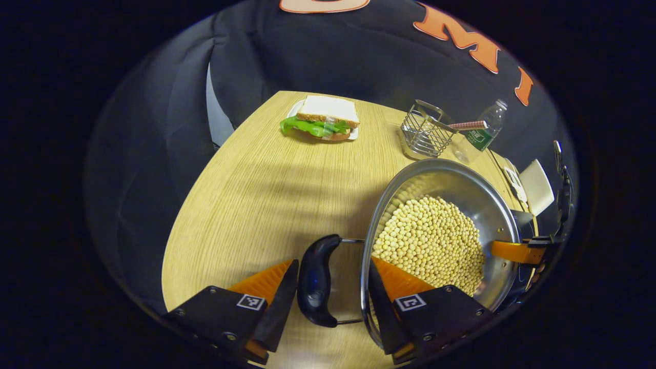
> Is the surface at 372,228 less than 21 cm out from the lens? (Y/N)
Y
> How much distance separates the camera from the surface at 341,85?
44.0 cm
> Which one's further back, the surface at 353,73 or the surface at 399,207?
the surface at 353,73
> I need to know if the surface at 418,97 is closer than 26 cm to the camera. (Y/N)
N
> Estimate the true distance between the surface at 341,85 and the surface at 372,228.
52.5 cm
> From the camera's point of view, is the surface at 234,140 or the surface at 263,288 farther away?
the surface at 234,140
